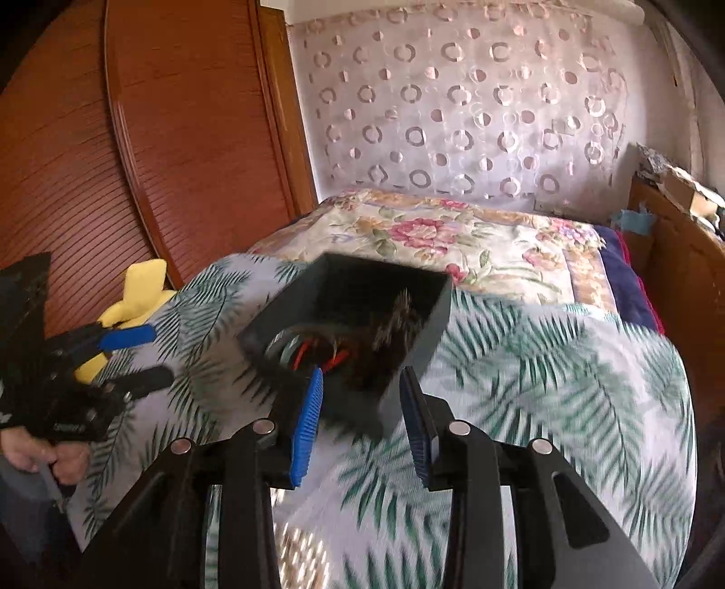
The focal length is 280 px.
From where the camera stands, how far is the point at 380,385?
210 millimetres

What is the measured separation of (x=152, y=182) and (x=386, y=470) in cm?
98.8

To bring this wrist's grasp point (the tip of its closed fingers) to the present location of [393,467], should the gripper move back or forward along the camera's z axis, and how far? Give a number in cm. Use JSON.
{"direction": "forward", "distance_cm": 3.0}

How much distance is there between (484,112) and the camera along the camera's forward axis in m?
1.353

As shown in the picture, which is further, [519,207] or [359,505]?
[519,207]

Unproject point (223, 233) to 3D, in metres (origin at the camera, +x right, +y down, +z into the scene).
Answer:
(-0.548, -0.288, 0.992)

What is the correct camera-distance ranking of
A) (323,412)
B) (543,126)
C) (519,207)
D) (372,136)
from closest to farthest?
(323,412) → (543,126) → (519,207) → (372,136)

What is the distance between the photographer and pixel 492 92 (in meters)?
1.234

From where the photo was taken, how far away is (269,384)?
0.738 ft

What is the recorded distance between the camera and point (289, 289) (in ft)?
0.781

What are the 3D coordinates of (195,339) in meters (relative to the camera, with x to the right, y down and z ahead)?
(-0.197, 0.041, 0.289)

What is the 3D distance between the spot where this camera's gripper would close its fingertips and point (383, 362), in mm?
90

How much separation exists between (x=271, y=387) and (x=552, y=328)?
262mm

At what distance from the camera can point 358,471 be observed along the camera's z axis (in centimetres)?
16.1

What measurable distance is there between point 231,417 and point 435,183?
200.4 centimetres

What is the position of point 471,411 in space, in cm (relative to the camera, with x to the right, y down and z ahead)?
(8.0, 7.6, 18.0)

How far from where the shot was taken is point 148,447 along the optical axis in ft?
0.590

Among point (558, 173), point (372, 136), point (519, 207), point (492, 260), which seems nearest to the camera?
point (492, 260)

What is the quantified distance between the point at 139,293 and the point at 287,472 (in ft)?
2.204

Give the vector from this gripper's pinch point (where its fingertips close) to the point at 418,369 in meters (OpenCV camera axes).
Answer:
(0.039, 0.008, 0.060)

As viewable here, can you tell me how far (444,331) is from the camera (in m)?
0.235

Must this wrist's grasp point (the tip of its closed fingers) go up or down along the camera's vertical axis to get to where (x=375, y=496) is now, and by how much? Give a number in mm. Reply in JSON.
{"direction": "down", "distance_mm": 83}

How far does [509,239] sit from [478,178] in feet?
3.297

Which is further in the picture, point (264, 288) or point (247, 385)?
point (264, 288)

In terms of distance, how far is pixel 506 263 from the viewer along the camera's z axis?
31.73 inches

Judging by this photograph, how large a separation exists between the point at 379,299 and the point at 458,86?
6.062 ft
